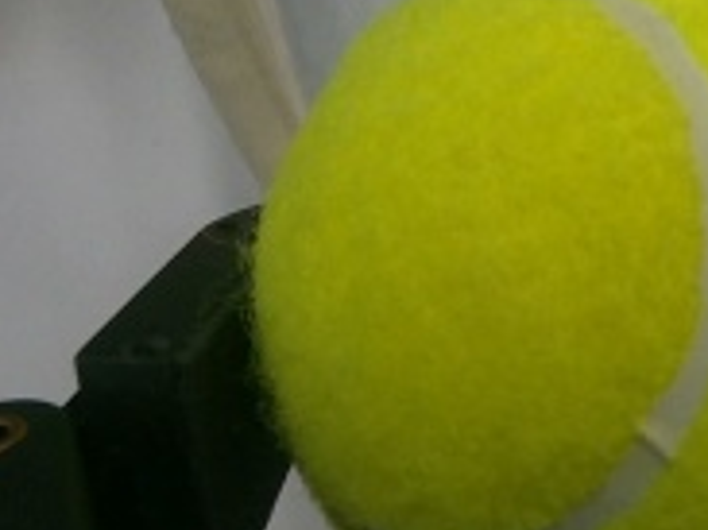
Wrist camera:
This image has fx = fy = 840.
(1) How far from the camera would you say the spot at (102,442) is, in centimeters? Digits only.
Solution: 7.8
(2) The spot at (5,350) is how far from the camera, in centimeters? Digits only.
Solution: 28.3
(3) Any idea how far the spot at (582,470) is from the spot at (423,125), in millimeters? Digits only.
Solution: 27
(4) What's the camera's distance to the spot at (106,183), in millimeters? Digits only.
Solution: 296
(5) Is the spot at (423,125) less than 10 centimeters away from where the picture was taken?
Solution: Yes
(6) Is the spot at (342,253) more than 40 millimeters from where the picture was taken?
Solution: Yes
